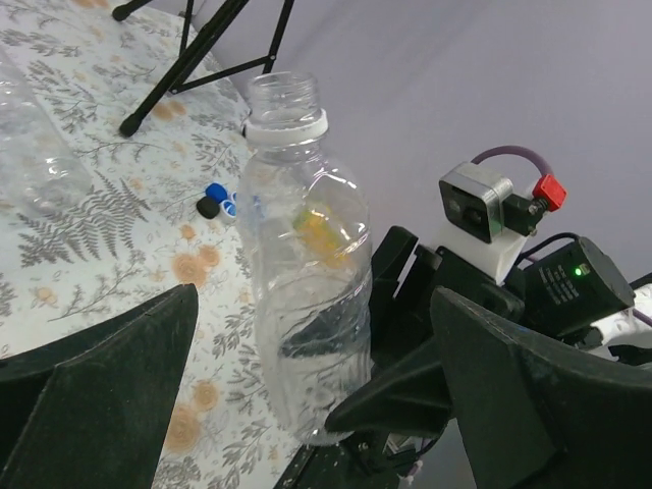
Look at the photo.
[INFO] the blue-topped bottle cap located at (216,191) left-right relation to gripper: left
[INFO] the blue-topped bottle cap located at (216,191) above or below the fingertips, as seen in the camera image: above
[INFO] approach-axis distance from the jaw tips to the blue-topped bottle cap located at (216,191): 33.1 centimetres
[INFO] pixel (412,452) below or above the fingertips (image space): below
